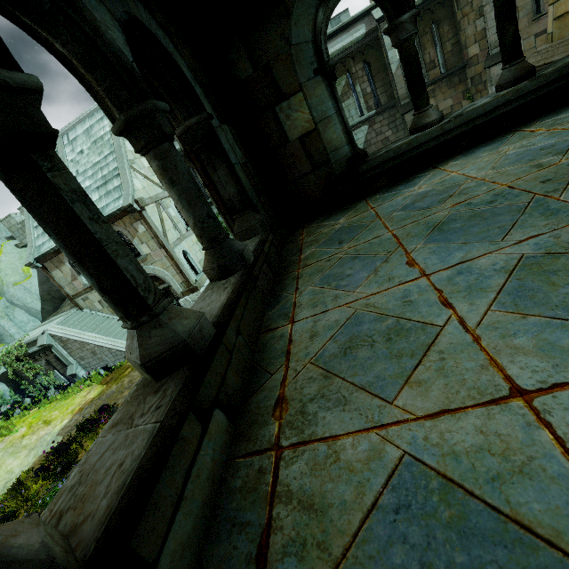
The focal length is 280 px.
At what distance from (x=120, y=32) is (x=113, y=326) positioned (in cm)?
2024

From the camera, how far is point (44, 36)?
1.46 m

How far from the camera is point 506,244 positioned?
1554mm

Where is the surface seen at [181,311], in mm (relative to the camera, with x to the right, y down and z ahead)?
(-481, 127, 1334)

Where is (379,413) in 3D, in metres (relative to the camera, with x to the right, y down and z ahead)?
(0.35, 0.48, 1.06)

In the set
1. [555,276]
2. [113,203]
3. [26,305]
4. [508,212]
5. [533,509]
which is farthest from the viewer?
[26,305]

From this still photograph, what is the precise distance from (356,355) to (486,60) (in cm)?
1948

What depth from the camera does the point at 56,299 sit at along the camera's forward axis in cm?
2212

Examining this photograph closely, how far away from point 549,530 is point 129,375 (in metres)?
18.0

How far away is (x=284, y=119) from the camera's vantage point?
11.4 feet

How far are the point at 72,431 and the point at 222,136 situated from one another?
52.9 feet

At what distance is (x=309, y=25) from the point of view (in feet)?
10.0

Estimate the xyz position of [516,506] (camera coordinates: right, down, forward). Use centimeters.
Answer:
(56, 54, 69)

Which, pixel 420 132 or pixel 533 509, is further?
pixel 420 132

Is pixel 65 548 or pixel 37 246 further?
pixel 37 246

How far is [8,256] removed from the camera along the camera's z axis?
21.8m

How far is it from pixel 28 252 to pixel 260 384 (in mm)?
22597

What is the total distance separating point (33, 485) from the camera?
10328 millimetres

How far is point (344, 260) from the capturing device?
237cm

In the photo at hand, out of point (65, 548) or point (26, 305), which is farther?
point (26, 305)

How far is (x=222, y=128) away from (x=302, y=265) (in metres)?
1.66

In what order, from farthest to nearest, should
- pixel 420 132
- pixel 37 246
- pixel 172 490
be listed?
pixel 37 246 > pixel 420 132 > pixel 172 490

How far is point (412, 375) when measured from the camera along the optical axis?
1.13 meters
